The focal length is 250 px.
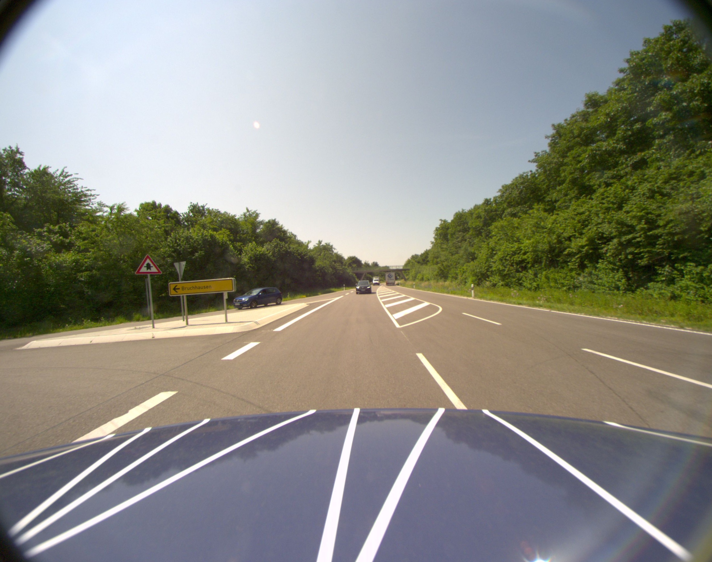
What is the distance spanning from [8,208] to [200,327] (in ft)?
86.0

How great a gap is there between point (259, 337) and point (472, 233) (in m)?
54.7

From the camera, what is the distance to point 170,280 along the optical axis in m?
19.9

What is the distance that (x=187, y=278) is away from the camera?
20984 millimetres

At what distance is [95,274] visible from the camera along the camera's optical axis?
1681cm

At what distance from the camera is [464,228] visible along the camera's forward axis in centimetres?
6158

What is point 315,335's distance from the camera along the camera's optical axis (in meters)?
7.90

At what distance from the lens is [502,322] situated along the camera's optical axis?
365 inches

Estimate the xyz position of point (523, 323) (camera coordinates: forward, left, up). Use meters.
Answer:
(8.95, -5.93, -1.41)

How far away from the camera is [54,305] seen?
1549 cm

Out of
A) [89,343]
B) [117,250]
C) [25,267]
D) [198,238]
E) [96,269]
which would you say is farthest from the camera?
[198,238]

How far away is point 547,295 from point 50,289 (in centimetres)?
3058

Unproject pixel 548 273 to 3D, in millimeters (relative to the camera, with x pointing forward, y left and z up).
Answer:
(17364, -13295, 715)

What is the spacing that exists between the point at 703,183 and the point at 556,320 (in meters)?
9.73

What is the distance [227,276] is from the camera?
25.6m

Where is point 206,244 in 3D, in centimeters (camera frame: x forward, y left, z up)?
(2263, 1365, 358)

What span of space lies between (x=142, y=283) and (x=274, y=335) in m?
16.8

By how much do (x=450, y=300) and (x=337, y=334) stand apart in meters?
13.5

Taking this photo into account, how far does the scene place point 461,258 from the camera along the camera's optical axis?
46899 millimetres

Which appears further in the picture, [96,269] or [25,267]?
[96,269]

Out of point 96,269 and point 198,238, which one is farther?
point 198,238

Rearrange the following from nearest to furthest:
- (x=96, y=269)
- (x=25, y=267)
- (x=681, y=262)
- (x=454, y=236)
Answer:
1. (x=681, y=262)
2. (x=25, y=267)
3. (x=96, y=269)
4. (x=454, y=236)
